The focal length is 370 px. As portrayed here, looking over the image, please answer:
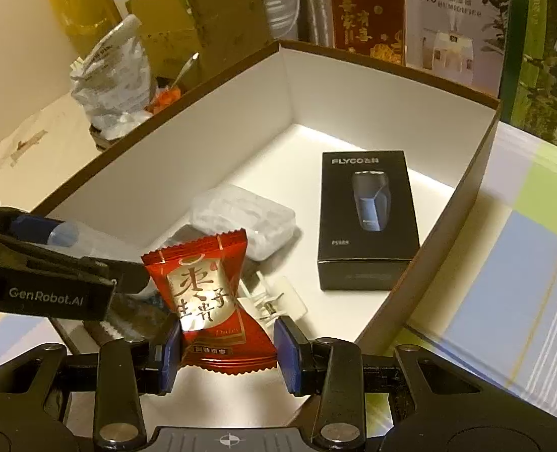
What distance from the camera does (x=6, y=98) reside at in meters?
1.151

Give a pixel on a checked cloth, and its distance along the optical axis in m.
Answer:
(542, 287), 0.270 m

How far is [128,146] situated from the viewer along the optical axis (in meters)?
0.292

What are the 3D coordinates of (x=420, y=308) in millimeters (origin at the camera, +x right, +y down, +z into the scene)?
(114, 64, 282)

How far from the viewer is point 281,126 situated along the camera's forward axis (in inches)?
17.24

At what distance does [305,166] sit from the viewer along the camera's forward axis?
401mm

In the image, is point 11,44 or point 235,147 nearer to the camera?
point 235,147

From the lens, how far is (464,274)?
11.60 inches

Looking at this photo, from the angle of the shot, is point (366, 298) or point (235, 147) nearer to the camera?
point (366, 298)

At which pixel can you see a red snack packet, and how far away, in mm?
[212,293], 137 mm

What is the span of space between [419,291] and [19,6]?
61.93 inches

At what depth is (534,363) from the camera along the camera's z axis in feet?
0.761

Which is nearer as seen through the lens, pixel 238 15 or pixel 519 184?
pixel 519 184

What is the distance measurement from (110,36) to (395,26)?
2.567ft

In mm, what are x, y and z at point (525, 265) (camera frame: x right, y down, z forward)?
(226, 34, 288)

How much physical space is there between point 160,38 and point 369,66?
89.4 centimetres

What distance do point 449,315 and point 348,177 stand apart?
0.144 metres

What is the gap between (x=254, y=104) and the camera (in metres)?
0.387

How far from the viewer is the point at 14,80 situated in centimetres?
114.3
